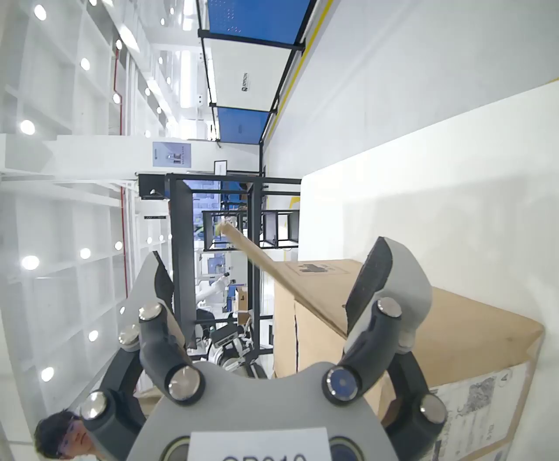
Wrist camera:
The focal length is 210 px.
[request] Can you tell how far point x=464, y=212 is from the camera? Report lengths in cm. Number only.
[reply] 22
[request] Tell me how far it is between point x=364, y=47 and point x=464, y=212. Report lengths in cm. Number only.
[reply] 165
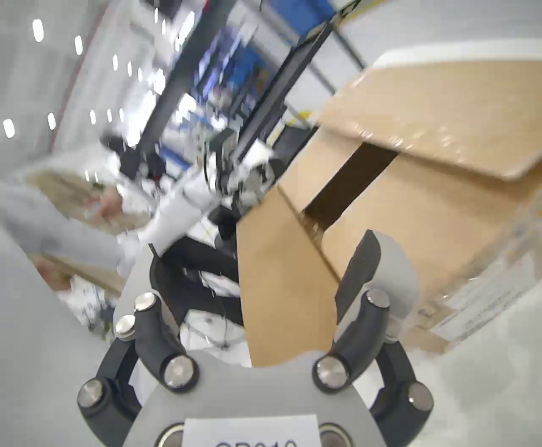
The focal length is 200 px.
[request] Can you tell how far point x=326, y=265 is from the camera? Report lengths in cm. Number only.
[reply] 21
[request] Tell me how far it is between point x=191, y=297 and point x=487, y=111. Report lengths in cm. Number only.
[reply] 99
